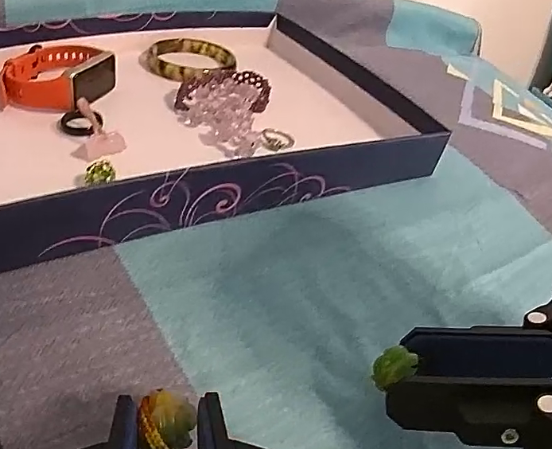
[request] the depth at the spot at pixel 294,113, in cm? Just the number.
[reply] 28
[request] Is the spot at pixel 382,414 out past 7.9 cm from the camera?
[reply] yes
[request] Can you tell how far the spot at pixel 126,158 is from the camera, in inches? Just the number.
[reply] 8
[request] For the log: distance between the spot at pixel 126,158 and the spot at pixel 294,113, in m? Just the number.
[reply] 0.11
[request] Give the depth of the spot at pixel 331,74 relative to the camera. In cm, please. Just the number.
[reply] 32
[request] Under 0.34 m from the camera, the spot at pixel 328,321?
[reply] yes
